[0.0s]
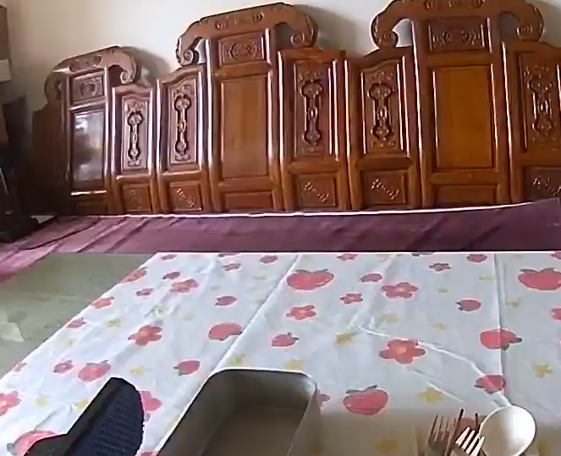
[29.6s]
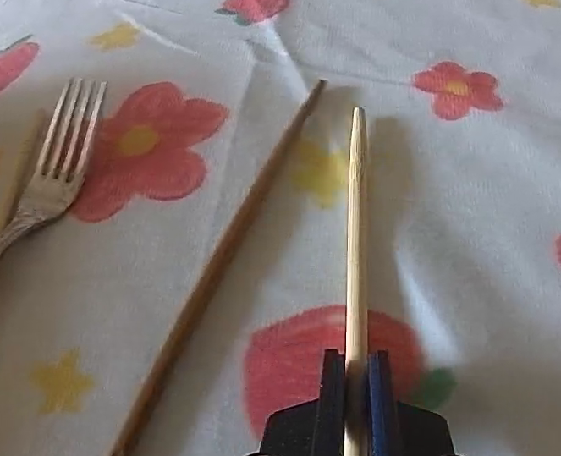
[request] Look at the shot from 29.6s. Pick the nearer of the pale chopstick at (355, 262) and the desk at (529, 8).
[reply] the pale chopstick
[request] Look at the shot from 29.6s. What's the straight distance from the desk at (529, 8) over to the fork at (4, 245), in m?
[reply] That's roughly 0.25m.
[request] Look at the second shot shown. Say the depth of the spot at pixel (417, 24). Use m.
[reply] It's about 0.22m away.
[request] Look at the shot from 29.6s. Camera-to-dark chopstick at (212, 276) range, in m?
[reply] Depth: 0.15m.
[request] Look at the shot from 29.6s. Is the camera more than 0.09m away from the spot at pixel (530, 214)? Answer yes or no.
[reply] yes
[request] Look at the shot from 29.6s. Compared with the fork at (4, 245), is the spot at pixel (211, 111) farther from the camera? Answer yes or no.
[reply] yes
